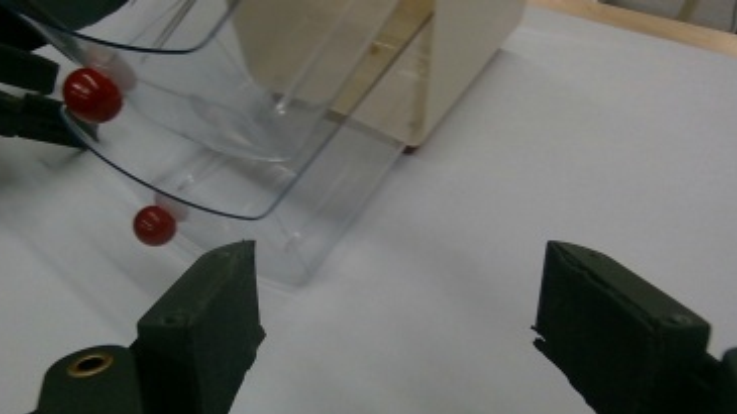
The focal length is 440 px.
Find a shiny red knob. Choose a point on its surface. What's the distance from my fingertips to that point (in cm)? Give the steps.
Where the fingertips would meet: pixel (397, 267), depth ≈ 11.2 cm
Shiny red knob: pixel (91, 91), depth ≈ 14.2 cm
Forward = object depth - fingertip depth = 14.2 - 11.2 = 3.0 cm
Right of the fingertips ≈ -9.7 cm
Down from the fingertips ≈ -5.6 cm
Total distance = √(forward² + right² + down²) = √(3.0² + (-9.7)² + (-5.6)²) = 11.6 cm
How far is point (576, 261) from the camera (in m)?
0.088
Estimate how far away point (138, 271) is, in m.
0.210
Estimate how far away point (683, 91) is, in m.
0.281
